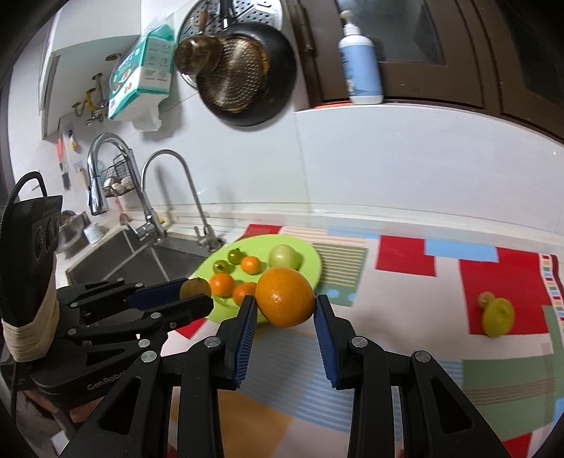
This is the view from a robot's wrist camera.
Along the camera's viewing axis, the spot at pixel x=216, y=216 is 575 mm out.
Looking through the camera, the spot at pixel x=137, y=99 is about 339 mm away.
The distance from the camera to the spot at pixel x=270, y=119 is 372 mm.
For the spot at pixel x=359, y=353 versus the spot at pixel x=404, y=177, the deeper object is the spot at pixel x=404, y=177.
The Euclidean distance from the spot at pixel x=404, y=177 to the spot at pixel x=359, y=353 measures 349 mm.
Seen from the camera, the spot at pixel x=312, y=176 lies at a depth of 407 mm.
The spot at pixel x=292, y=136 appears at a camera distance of 377 mm.
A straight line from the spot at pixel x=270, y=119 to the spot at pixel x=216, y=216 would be 308 mm long.
